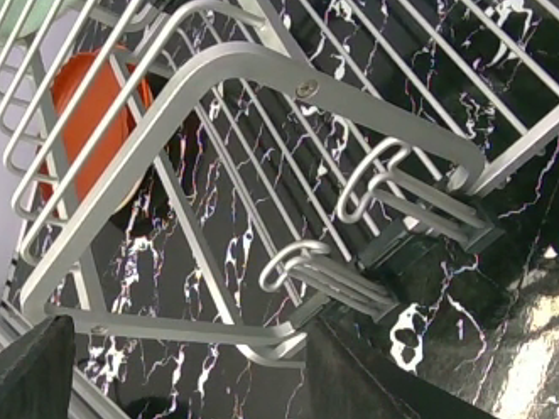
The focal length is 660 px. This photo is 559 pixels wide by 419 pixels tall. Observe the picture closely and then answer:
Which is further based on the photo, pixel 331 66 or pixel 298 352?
pixel 331 66

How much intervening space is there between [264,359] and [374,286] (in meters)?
0.08

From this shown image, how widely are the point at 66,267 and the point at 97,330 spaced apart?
46 mm

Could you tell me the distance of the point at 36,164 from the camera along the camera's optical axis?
293mm

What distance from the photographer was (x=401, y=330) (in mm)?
421

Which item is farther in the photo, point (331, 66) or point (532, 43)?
point (331, 66)

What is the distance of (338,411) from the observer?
117mm

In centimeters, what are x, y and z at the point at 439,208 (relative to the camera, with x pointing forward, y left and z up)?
(31.1, -7.2, 0.0)

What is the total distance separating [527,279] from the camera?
14.77 inches

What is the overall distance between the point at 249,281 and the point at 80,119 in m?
0.28

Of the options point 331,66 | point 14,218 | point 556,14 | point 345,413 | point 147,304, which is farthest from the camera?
point 14,218

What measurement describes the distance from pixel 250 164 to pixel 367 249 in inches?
8.33

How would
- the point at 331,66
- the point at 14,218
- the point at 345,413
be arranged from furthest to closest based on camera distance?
1. the point at 14,218
2. the point at 331,66
3. the point at 345,413

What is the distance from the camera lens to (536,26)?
39.9cm

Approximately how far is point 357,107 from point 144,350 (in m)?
0.41

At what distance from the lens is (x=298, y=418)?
1.517 ft

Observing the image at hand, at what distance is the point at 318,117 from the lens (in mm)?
497

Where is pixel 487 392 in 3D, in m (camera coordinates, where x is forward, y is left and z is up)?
(0.378, -0.114, -0.102)

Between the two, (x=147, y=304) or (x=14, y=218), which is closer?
(x=147, y=304)

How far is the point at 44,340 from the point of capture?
11.7cm

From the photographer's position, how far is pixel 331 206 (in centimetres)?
47.4

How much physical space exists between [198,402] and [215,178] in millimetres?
188

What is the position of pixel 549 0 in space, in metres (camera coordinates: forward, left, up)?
(0.396, -0.150, 0.116)
